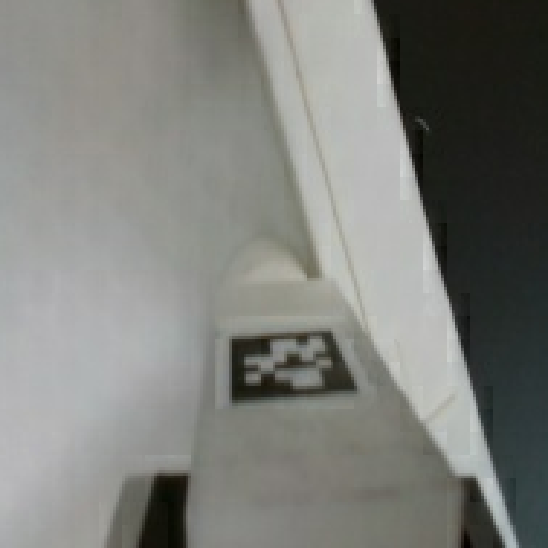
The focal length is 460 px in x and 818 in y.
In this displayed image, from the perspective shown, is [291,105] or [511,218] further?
[511,218]

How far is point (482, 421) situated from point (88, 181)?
13.3 cm

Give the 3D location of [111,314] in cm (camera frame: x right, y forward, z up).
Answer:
(-5.0, 14.0, -0.7)

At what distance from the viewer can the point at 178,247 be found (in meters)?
0.139

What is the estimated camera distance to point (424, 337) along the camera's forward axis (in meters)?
0.121

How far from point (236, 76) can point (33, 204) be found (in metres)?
0.064

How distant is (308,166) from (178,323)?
5.3cm

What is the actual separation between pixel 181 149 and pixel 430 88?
77mm

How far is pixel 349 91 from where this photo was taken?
114 millimetres

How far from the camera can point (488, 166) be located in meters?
0.146

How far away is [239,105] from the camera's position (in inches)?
5.36

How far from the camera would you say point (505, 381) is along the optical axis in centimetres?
15.3

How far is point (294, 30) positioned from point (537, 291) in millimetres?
97

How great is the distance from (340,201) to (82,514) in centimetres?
9.9

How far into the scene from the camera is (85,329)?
14.0cm

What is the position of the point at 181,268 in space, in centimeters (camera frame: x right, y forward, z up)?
(-2.9, 14.0, 0.1)

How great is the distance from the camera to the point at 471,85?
0.468 ft

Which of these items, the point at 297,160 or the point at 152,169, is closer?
the point at 297,160

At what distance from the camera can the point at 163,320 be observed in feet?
0.464

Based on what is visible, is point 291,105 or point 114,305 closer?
point 291,105

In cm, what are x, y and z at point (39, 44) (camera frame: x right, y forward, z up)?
(-6.8, 13.1, 3.7)
